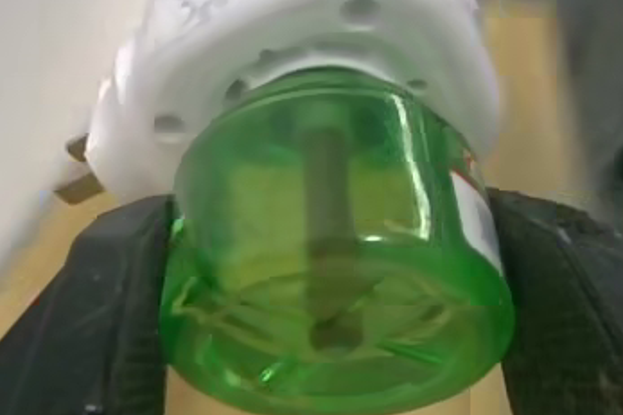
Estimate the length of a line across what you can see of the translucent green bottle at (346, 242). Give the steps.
Real size ≈ 3.9 cm
Edges: (165, 286), (487, 209)
Apparent size = √((487 - 165)² + (286 - 209)²) = 331 px
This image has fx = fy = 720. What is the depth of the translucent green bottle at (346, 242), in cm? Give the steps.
Depth = focal length · real size / apparent size = 720 · 3.9 / 331 = 8.5 cm
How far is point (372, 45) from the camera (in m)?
0.094
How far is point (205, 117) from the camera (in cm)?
10.1
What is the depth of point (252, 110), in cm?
8.8
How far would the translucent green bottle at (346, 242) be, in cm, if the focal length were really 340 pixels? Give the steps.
Depth = focal length · real size / apparent size = 340 · 3.9 / 331 = 4.0 cm
